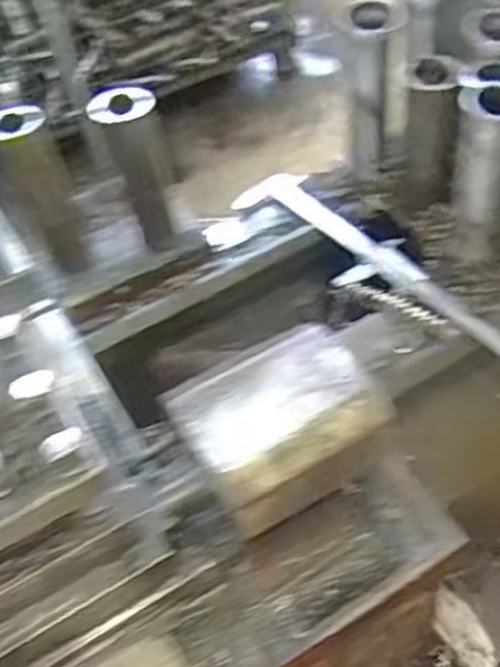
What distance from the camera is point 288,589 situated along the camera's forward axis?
1.868ft

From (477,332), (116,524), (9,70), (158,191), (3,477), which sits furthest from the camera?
(9,70)

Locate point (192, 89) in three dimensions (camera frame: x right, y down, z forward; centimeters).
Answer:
(-16.9, -73.3, 242.8)

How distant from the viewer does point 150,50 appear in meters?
2.220

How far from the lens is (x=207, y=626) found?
1.834 feet

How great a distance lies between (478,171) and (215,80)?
6.088 feet

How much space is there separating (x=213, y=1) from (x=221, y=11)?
0.052 metres

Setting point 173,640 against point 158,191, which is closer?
point 173,640

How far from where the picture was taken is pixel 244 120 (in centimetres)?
253.5

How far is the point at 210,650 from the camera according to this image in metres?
0.548

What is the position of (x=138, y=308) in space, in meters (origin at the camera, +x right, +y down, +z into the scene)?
(-0.113, -0.025, 0.819)

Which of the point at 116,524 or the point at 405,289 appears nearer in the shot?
the point at 116,524

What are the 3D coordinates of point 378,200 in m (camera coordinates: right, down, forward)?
(0.142, -0.145, 0.855)

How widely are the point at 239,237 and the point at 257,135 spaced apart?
157.7 cm

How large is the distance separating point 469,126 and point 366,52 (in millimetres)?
154

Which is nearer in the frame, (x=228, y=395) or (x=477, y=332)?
(x=228, y=395)

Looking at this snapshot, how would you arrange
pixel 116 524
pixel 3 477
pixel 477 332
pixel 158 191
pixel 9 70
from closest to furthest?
pixel 3 477, pixel 116 524, pixel 477 332, pixel 158 191, pixel 9 70

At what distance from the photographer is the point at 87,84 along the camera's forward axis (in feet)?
7.232

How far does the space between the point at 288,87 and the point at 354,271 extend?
6.528 ft

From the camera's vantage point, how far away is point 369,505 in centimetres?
60.9

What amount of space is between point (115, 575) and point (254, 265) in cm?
41.4

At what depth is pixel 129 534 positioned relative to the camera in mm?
530

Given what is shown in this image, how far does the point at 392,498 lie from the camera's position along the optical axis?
0.608 meters
